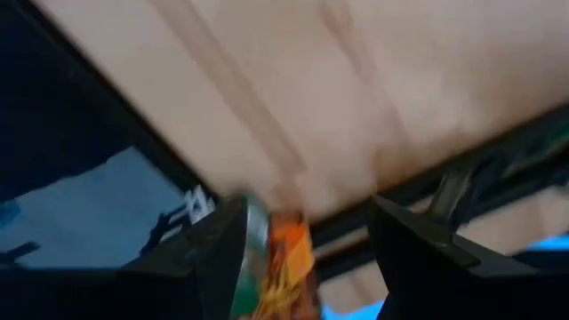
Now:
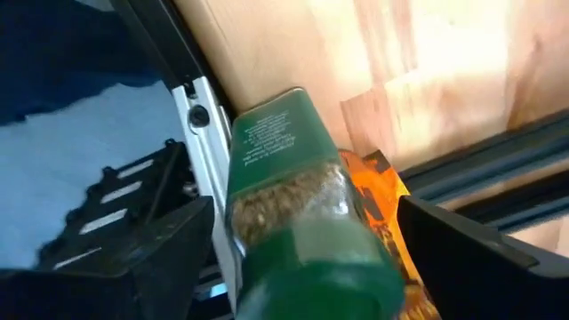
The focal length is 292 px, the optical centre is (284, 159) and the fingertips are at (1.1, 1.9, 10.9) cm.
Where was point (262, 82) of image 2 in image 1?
[225, 180]
